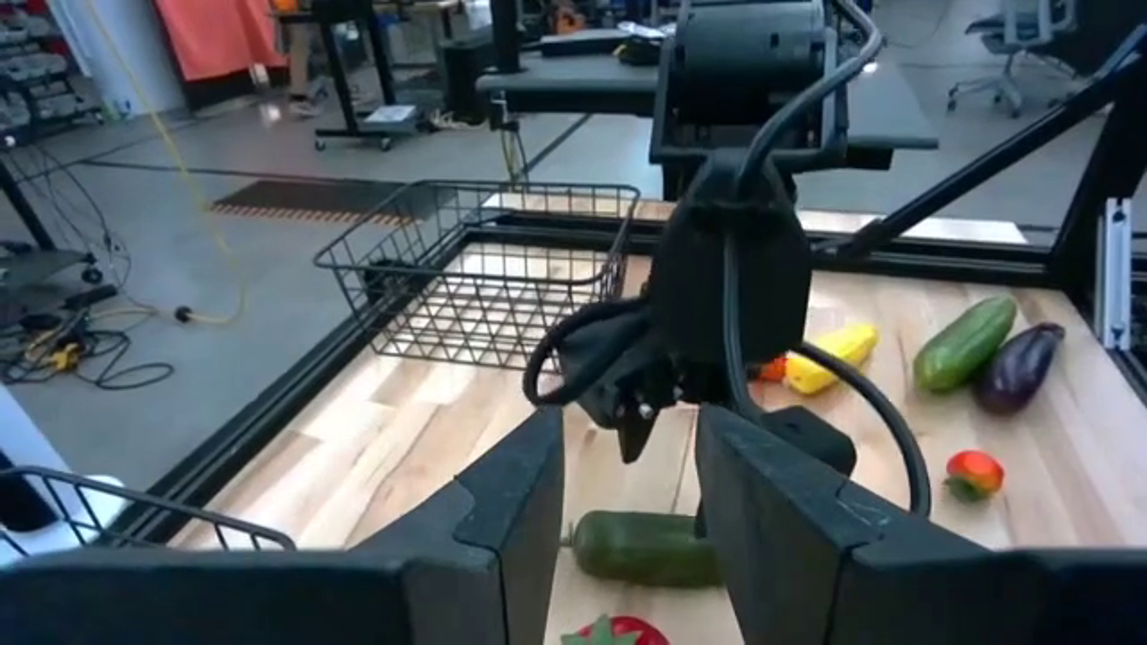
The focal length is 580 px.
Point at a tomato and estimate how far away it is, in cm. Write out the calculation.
Location: (974, 482)
Opposite edges: (972, 500), (977, 451)
Apparent size = √((977 − 972)² + (500 − 451)²) = 49 px
Actual size ≈ 3.5 cm
Distance = focal length × actual size / apparent size = 580 × 3.5 / 49 = 41.4 cm
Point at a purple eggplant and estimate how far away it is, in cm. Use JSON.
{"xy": [1009, 382], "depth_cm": 47.3}
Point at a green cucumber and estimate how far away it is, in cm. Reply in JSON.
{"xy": [961, 348], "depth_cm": 50.8}
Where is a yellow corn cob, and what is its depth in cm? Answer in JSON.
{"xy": [850, 343], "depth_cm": 52.9}
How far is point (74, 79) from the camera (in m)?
4.925
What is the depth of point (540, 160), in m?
3.406
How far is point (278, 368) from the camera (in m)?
2.046
